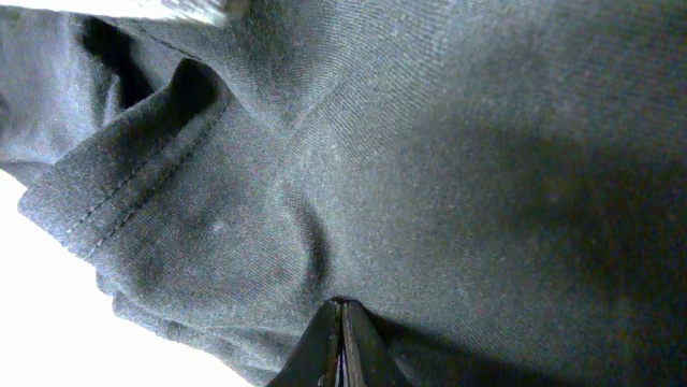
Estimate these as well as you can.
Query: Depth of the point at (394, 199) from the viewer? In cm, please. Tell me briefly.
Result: Close to 8.3 centimetres.
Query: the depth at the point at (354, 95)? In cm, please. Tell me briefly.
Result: 8.5 centimetres or so.
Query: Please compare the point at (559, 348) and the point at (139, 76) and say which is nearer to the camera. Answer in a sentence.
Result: That's the point at (559, 348).
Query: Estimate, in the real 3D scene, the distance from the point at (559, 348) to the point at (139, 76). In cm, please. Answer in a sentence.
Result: That's roughly 16.4 centimetres.
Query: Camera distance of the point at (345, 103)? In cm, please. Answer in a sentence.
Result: I'd say 8.7 centimetres.
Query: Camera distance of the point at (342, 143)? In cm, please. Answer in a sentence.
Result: It's 8.8 centimetres away.
